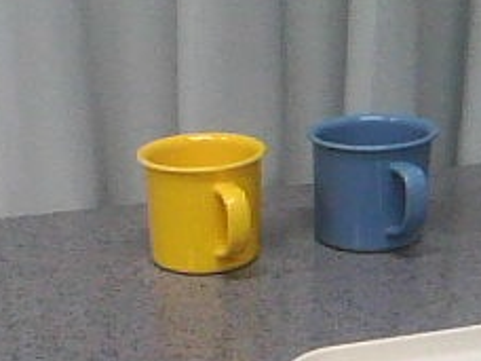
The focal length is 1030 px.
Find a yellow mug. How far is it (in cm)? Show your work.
Position in the image: (201, 174)
Edge pixels: (148, 203), (260, 203)
Size in the image = 260 - 148 = 112 px
Actual size ~ 6.7 cm
Distance from the camera = focal length * actual size / size in the image = 1030 * 6.7 / 112 = 61.6 cm
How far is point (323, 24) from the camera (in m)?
0.738
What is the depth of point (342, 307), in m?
0.567
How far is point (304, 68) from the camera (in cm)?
74.9
